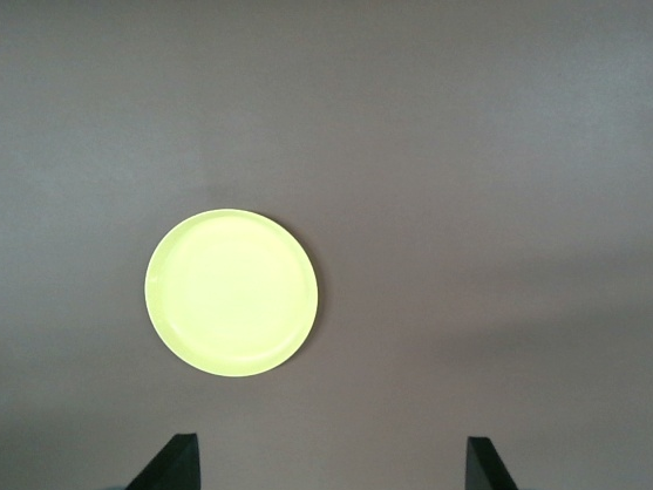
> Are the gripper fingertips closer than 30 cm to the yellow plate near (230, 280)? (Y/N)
N.
